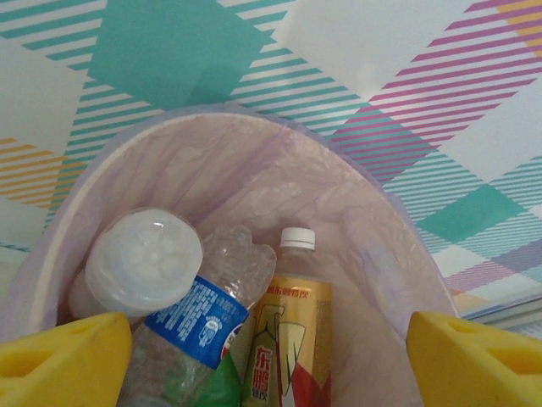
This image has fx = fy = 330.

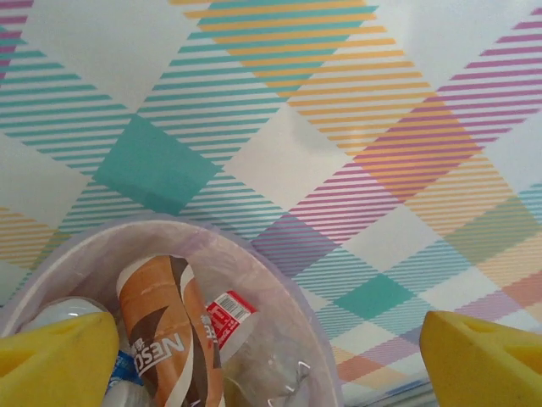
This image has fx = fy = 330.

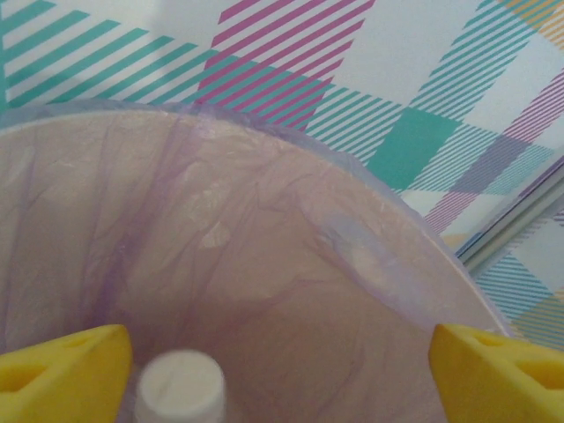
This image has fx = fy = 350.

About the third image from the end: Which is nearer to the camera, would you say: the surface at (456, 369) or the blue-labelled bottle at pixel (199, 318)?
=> Should be the surface at (456, 369).
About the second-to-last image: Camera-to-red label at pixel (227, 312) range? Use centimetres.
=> 29.7 centimeters, roughly.
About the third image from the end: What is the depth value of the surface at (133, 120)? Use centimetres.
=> It's about 24.9 centimeters away.
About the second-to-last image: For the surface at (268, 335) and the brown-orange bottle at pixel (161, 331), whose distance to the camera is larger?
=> The surface at (268, 335) is further.
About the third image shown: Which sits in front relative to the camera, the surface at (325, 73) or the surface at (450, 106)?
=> That's the surface at (325, 73).
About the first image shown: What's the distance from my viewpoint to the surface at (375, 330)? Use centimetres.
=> Somewhere near 27.3 centimeters.
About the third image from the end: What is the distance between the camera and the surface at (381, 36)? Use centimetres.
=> Looks like 20.5 centimeters.
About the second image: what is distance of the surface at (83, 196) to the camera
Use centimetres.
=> Somewhere near 32.5 centimeters.
